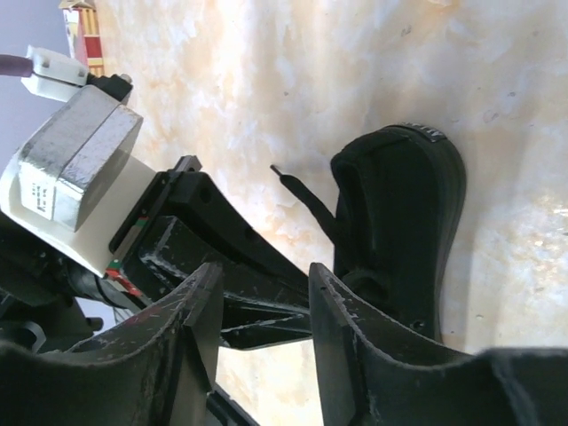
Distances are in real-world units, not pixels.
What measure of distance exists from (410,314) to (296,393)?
236 millimetres

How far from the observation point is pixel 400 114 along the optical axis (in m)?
0.229

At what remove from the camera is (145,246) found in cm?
16.2

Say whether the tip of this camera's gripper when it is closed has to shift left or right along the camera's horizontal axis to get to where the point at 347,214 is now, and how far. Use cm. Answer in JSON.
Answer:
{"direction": "right", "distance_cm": 4.2}

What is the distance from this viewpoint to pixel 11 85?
0.572 meters

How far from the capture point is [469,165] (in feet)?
0.683

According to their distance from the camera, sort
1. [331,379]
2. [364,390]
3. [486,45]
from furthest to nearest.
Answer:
[486,45] → [331,379] → [364,390]

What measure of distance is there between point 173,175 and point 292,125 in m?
0.132

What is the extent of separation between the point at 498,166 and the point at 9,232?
0.810 ft

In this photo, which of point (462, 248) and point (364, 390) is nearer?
point (364, 390)

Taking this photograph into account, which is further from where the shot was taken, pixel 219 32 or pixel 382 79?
pixel 219 32

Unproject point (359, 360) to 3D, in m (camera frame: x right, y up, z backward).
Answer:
(0.013, -0.026, -0.068)

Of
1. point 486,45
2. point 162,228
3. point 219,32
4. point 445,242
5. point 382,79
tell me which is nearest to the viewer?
point 162,228

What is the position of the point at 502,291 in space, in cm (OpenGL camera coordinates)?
(12.1, -4.4, -21.4)

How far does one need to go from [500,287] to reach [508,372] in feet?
0.690

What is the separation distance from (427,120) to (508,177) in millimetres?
52

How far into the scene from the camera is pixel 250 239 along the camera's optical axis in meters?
0.199

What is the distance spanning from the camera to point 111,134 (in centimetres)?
13.4

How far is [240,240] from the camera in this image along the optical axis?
19.5 centimetres

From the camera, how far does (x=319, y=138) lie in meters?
0.278

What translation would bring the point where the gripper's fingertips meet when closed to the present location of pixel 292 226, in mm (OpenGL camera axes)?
(15, 10, -179)

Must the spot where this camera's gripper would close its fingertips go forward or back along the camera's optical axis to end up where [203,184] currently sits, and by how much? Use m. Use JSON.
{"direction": "forward", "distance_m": 0.035}

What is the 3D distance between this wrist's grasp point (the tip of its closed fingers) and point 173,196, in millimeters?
61

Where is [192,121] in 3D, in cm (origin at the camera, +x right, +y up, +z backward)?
(-9.5, 9.5, -39.3)

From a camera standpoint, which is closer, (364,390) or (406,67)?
(364,390)

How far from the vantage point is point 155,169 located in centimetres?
48.6
